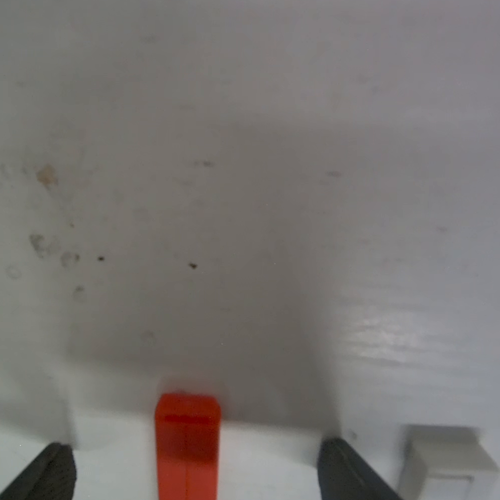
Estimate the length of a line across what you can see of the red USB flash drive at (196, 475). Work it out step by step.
True size: about 1.7 cm
Edge pixels: (157, 474), (218, 477)
Size in the image = sqrt((218 - 157)^2 + (477 - 474)^2) = 61 px
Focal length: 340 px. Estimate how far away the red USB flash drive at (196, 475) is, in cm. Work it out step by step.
Distance = focal length * true size / size in the image = 340 * 1.7 / 61 = 9.5 cm
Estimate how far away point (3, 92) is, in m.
0.062
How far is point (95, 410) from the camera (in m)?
0.092
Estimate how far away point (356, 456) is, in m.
0.085
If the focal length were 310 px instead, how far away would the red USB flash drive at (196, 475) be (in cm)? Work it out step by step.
Distance = focal length * true size / size in the image = 310 * 1.7 / 61 = 8.6 cm
